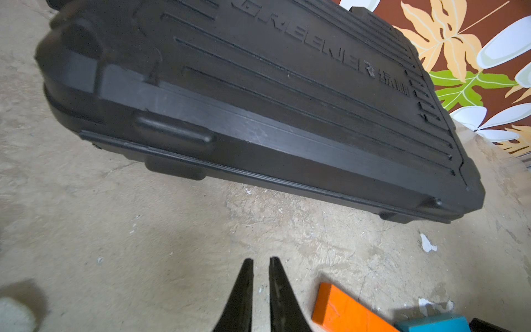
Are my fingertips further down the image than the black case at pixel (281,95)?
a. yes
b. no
a. yes

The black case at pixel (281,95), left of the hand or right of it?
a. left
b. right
b. right

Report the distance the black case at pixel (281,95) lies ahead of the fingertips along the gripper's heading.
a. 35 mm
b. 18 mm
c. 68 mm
c. 68 mm

